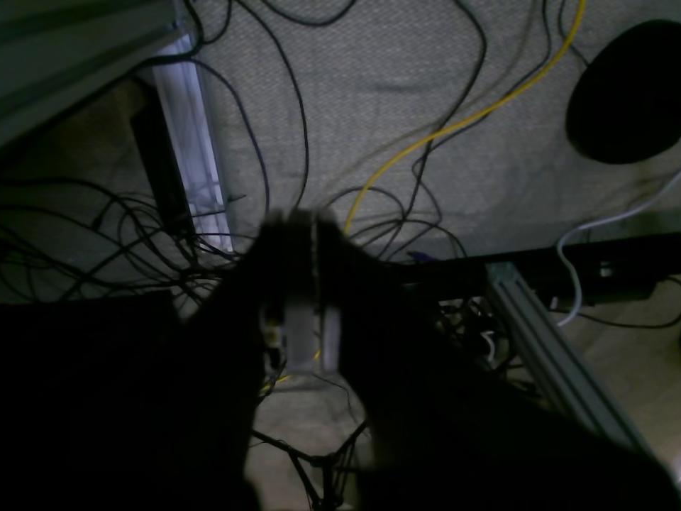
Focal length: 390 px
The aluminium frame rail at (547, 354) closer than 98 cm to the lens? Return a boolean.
True

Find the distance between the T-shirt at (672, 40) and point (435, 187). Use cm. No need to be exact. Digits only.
No T-shirt visible.

